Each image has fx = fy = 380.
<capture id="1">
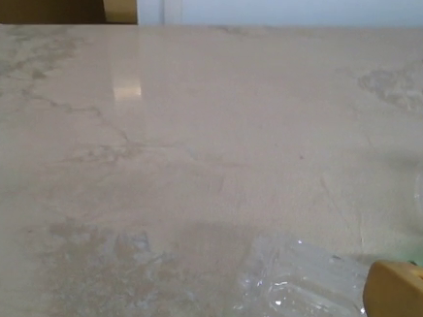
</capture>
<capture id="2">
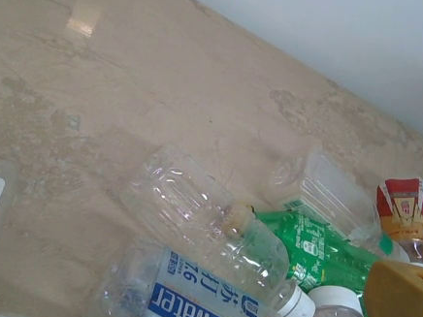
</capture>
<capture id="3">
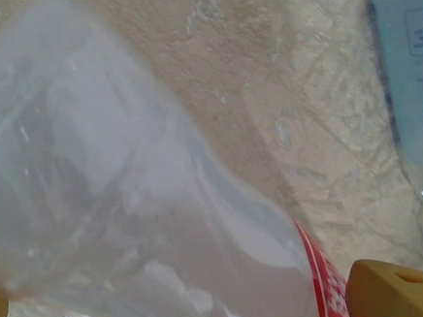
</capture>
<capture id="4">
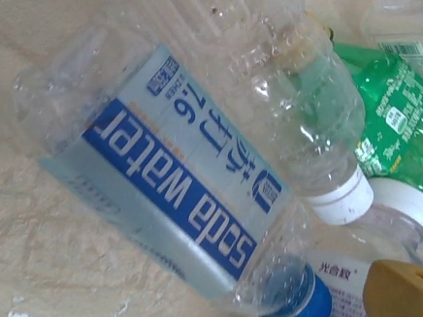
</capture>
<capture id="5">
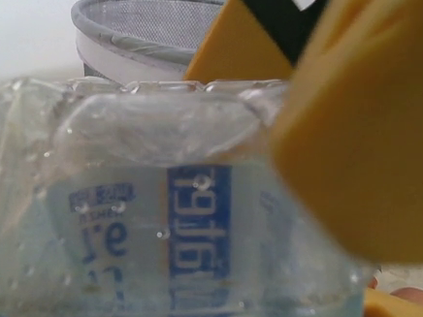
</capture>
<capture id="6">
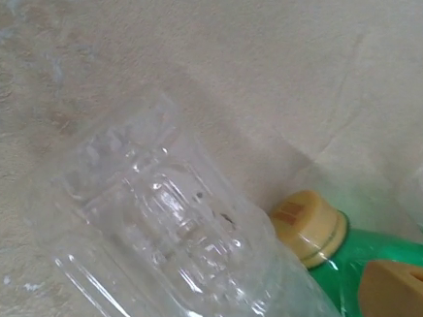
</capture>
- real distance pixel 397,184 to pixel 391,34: 8 centimetres
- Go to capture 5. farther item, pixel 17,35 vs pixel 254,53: pixel 17,35
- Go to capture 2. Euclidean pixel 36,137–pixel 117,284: 14 centimetres
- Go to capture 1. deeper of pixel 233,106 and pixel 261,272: pixel 233,106
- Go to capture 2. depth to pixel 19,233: 24 centimetres
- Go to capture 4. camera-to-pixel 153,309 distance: 18 centimetres
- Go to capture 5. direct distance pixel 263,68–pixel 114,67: 17 centimetres
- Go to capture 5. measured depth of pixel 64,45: 66 centimetres
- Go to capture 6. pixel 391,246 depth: 17 centimetres
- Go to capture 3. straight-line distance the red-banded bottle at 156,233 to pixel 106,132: 4 centimetres
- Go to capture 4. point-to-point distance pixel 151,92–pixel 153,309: 11 centimetres
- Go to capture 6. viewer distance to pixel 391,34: 20 centimetres
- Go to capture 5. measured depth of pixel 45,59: 64 centimetres
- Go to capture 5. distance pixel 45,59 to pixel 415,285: 66 centimetres
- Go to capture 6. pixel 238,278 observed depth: 11 centimetres
